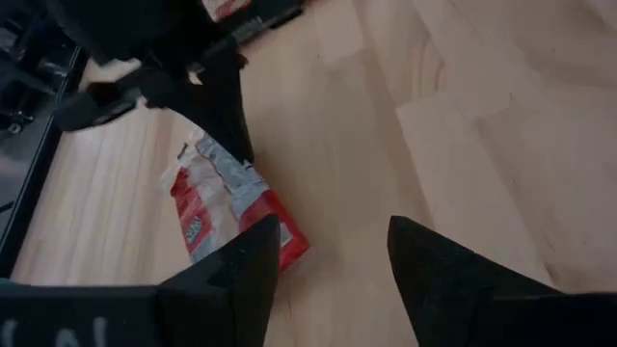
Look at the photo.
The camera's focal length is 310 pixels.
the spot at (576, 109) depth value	18.7 cm.
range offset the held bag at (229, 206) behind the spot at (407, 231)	15.2 cm.
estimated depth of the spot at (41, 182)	48.6 cm.
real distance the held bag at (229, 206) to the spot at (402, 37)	20.7 cm.
